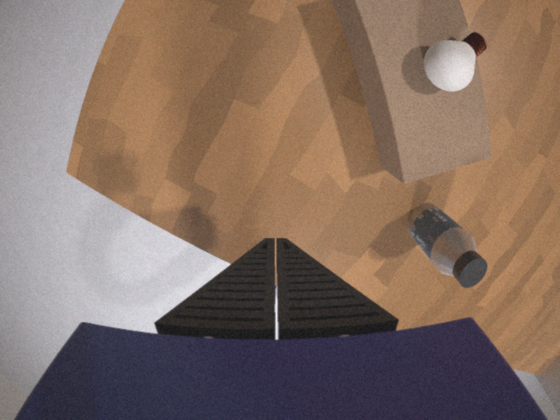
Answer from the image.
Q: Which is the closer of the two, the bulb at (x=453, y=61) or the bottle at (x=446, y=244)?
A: The closer one is the bulb.
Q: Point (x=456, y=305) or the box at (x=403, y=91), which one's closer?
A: Should be the box at (x=403, y=91).
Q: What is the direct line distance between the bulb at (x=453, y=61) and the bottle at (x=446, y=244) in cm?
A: roughly 15.1 centimeters
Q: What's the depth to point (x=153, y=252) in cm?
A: Looks like 111.3 centimeters.
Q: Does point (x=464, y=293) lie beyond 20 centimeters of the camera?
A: Yep
